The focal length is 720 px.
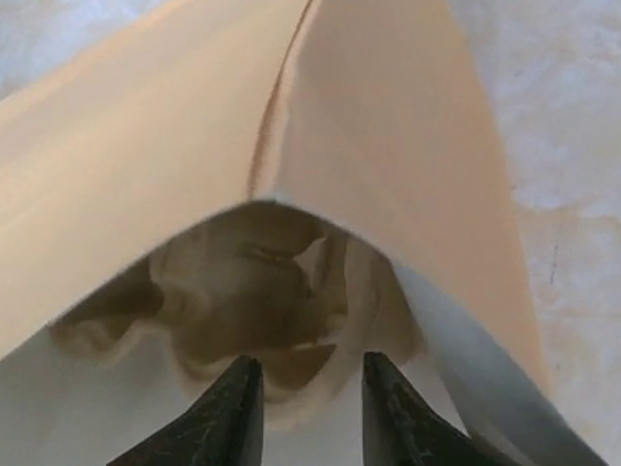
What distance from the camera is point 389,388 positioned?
120 millimetres

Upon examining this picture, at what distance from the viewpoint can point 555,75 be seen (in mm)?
305

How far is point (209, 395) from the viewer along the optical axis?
11.8 centimetres

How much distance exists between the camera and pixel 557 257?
291 mm

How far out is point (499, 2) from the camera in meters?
0.322

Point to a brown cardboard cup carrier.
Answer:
(250, 284)

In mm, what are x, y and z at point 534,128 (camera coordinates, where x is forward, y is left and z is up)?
(305, -95, 44)

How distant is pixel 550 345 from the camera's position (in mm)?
285

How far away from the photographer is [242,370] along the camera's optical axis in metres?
0.132

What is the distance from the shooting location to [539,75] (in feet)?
1.011

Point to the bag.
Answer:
(126, 234)
